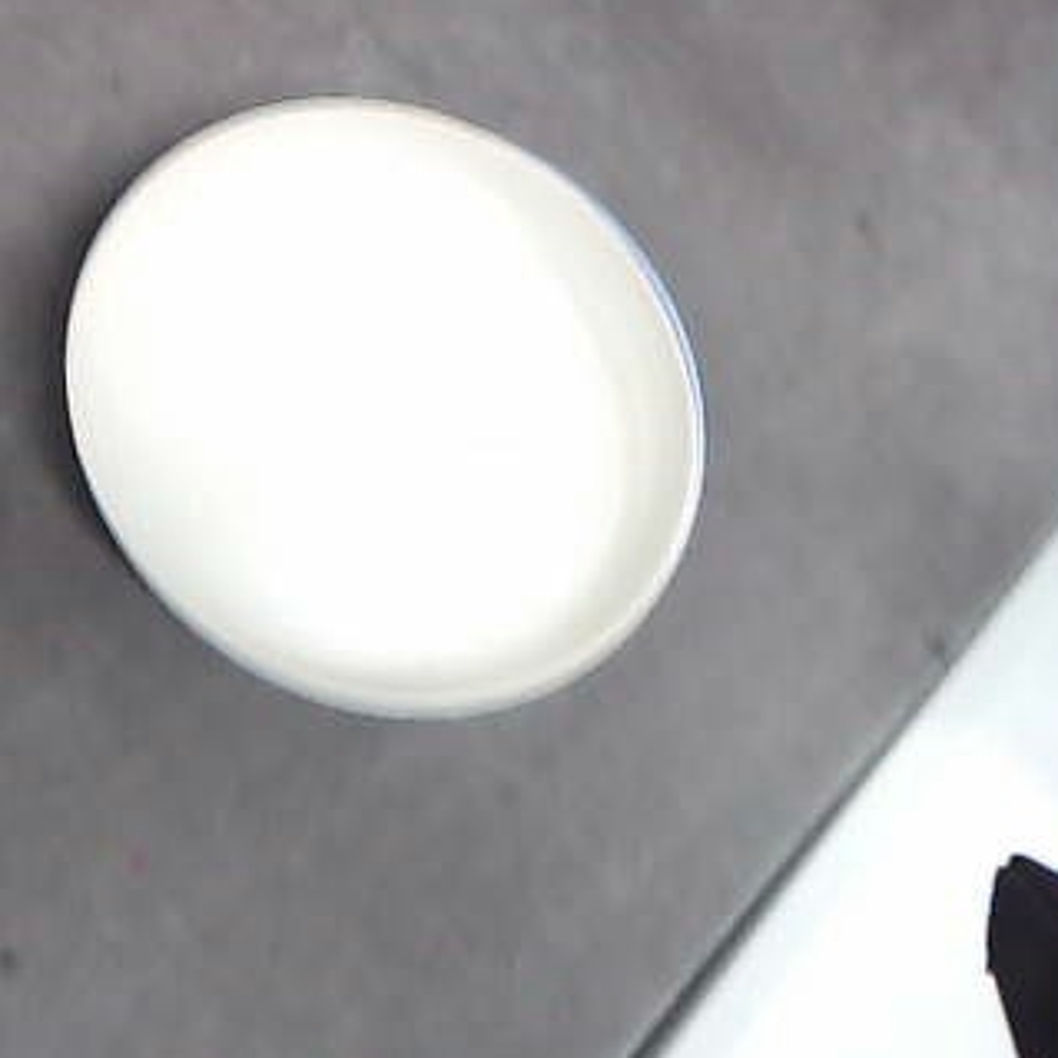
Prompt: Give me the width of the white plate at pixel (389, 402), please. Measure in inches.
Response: 8.0 in

